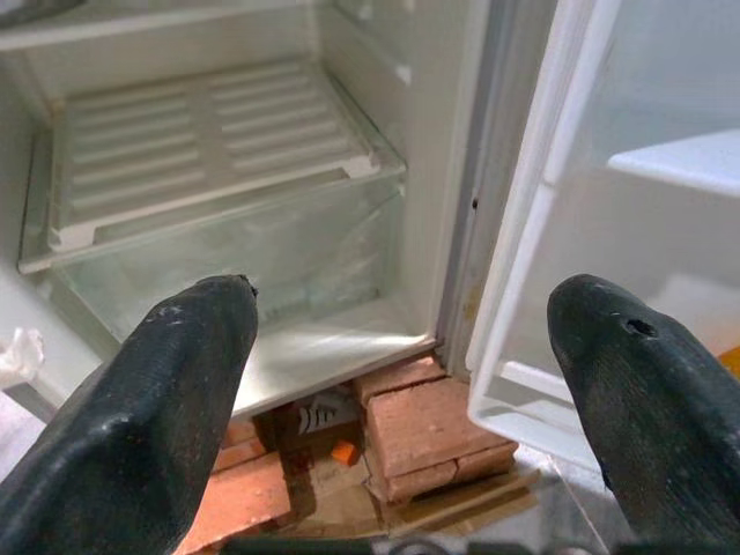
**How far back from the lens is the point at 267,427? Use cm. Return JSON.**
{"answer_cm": 75.1}

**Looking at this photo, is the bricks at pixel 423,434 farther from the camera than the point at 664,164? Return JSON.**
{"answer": true}

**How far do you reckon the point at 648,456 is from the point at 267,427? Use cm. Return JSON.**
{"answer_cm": 74.4}

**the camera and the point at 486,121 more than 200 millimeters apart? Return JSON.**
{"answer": true}

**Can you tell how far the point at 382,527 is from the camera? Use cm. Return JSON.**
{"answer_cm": 66.9}

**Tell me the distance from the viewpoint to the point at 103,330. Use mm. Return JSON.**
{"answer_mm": 514}

